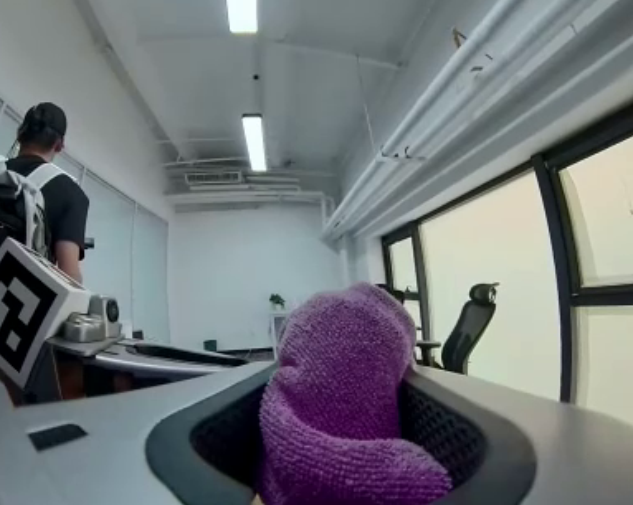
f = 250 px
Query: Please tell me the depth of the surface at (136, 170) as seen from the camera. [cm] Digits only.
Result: 294.4
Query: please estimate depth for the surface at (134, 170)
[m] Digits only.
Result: 2.914
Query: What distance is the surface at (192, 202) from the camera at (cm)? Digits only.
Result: 414.4
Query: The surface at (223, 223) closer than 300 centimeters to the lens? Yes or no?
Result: No
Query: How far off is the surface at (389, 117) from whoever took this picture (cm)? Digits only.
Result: 234.2
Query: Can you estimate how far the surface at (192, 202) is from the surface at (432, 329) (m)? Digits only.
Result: 4.177
